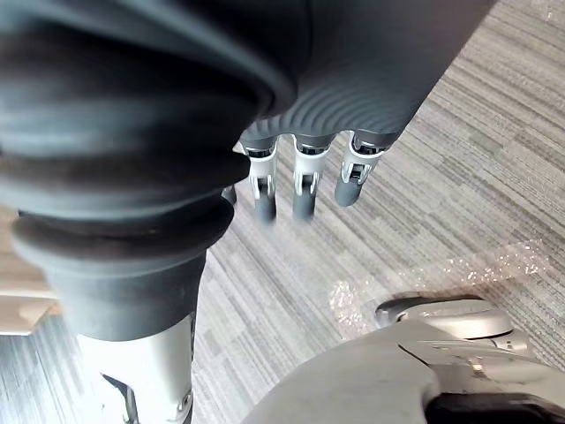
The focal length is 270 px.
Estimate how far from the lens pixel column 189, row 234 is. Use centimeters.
Roughly 6 centimeters.
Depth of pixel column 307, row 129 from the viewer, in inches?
Roughly 4 inches.
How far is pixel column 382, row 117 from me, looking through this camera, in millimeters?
Roughly 88 millimeters.
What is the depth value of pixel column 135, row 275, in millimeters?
Roughly 61 millimeters.
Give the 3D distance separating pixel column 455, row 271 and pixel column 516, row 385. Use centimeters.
Roughly 45 centimeters.
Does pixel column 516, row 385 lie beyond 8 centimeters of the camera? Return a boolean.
True
